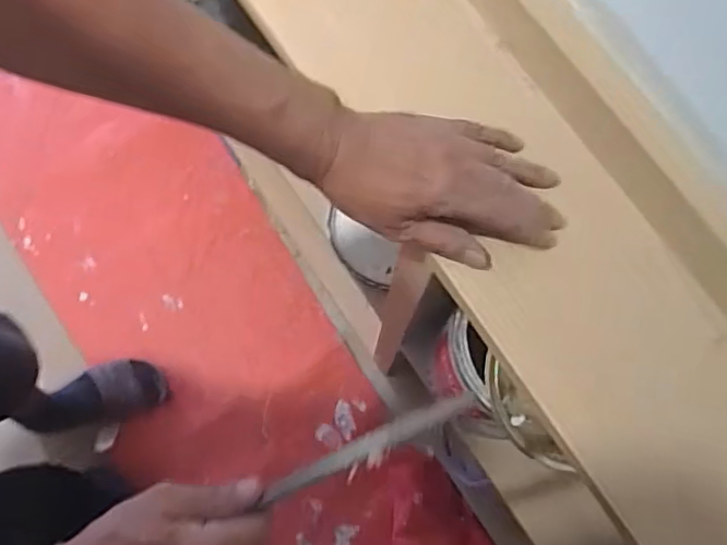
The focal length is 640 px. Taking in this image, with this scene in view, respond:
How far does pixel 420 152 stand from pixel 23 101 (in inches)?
46.42

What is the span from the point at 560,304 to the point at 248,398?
0.85 meters

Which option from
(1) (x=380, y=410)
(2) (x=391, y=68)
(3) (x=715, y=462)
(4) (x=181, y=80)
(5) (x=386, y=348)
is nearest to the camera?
(4) (x=181, y=80)

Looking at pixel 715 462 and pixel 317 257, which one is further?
pixel 317 257

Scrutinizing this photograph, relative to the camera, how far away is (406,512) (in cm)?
106.7

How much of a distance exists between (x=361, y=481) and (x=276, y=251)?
45.3 cm

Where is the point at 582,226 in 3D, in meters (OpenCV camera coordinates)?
(0.150, -0.032, 0.441)

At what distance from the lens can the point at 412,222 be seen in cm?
41.1

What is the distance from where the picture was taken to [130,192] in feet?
4.10

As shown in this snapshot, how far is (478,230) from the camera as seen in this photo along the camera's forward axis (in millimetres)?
427

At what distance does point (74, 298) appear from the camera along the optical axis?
47.66 inches

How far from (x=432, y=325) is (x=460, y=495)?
0.49 meters

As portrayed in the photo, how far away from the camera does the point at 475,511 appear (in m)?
1.00

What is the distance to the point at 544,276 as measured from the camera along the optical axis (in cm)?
43.1

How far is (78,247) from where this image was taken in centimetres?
123.5

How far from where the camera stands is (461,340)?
563mm

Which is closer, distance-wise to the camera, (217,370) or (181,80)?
(181,80)

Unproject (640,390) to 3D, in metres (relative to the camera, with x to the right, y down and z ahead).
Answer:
(0.178, 0.076, 0.413)

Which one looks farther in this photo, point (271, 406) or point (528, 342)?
point (271, 406)

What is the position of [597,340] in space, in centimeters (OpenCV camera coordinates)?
(15.4, 4.5, 42.2)

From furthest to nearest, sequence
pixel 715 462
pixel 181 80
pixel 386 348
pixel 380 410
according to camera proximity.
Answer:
pixel 380 410 → pixel 386 348 → pixel 715 462 → pixel 181 80

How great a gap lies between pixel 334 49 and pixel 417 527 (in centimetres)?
82.5

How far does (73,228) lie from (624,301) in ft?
3.65
